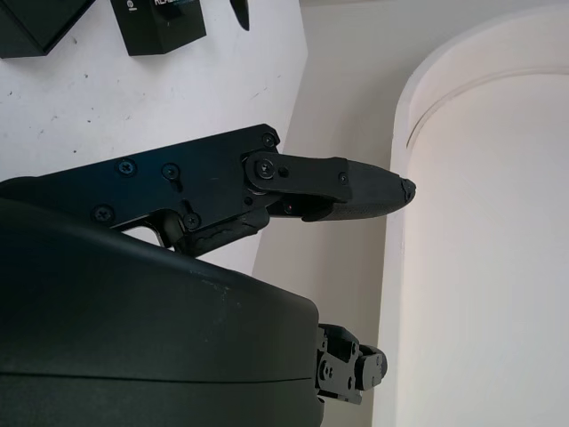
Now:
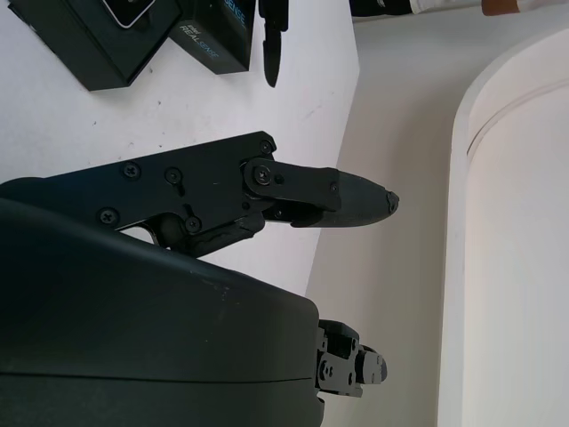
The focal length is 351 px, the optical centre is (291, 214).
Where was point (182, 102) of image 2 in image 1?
[113, 77]
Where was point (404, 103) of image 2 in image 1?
[352, 89]
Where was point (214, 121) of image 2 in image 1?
[150, 98]
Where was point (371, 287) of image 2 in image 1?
[318, 268]
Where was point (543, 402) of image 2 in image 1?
[467, 365]
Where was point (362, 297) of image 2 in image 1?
[309, 277]
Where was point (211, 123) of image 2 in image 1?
[146, 100]
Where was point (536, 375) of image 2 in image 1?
[462, 342]
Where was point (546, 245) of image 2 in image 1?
[475, 226]
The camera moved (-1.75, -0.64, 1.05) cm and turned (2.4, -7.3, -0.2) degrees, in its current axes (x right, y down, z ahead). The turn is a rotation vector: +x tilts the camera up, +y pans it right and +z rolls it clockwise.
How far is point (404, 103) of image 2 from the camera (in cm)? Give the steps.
Match in image 1: (352, 89)
Lens distortion: small
Without the rotation = (352, 89) rotated by (-2.4, 7.3, 0.2) degrees = (399, 102)
Disparity in x = 399 - 404 = -5 px, too small to triangulate
Estimated depth ≈ 113.1 cm
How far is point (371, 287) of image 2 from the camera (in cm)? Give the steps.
Match in image 1: (318, 268)
Lens distortion: small
Without the rotation = (318, 268) rotated by (-2.4, 7.3, 0.2) degrees = (364, 284)
Disparity in x = 364 - 371 = -7 px, too small to triangulate
Estimated depth ≈ 91.5 cm
